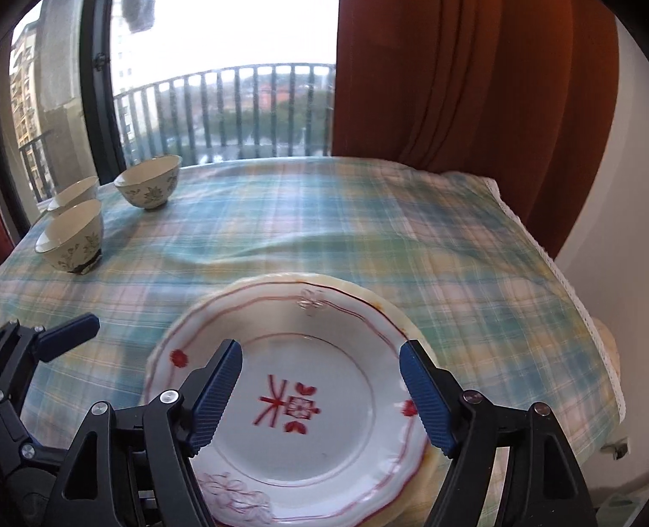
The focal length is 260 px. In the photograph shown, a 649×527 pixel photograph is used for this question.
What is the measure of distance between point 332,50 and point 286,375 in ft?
2.205

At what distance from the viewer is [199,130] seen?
1.969ft

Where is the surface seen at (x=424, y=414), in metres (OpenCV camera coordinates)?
(0.038, 0.056, 0.081)

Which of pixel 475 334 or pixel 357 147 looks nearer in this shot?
pixel 475 334

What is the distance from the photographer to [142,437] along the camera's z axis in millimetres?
54

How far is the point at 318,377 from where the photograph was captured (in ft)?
0.554

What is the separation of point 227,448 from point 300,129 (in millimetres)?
690

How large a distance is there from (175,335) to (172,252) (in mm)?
178

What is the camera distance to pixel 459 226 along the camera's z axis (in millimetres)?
385

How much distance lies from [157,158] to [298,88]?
1.254 feet

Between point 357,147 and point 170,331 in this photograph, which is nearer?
point 170,331

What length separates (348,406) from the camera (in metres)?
0.154

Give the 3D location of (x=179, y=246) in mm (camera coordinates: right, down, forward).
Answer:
(-188, -24, 304)

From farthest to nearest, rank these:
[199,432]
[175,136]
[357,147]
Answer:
[175,136] > [357,147] > [199,432]

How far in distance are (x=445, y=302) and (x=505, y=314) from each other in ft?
0.281

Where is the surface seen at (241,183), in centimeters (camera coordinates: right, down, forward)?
(-14.8, -14.6, 44.2)

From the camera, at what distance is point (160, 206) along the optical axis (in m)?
0.380

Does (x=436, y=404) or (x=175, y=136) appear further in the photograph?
(x=175, y=136)

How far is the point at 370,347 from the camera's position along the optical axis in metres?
0.176

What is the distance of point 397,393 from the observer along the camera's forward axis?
0.147 m

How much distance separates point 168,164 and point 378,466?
0.506 m

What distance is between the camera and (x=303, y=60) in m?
0.497

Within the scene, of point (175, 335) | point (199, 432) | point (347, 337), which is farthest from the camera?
point (347, 337)
